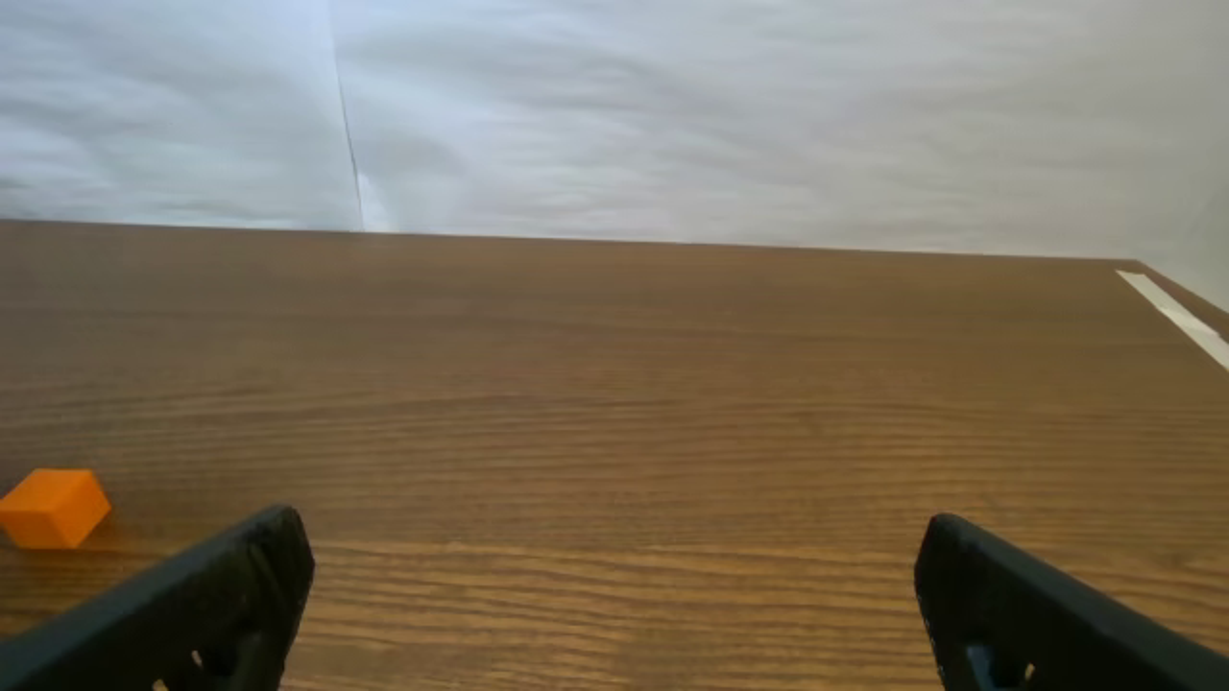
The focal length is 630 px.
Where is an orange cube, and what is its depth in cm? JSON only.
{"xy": [54, 509], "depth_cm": 28.7}
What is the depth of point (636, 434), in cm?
38.7
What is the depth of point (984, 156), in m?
0.598
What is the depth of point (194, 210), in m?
0.619
